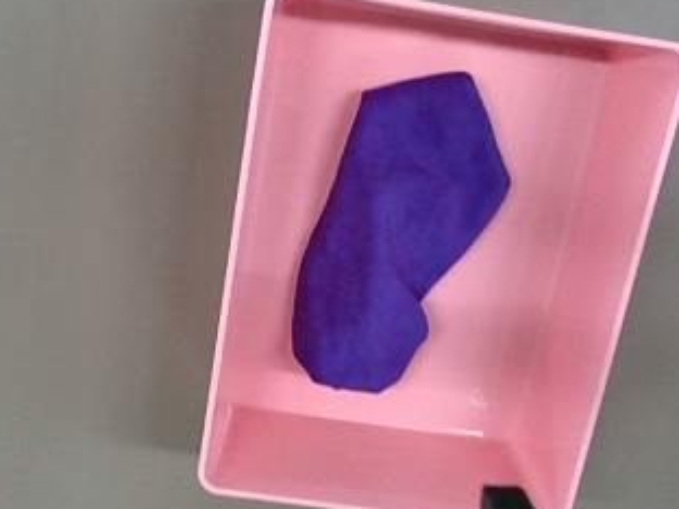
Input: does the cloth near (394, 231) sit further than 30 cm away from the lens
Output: yes
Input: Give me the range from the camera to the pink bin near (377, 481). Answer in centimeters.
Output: 58.0 cm
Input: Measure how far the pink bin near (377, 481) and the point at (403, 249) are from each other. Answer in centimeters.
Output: 15.8 cm
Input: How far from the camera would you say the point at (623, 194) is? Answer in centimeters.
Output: 52.8 cm
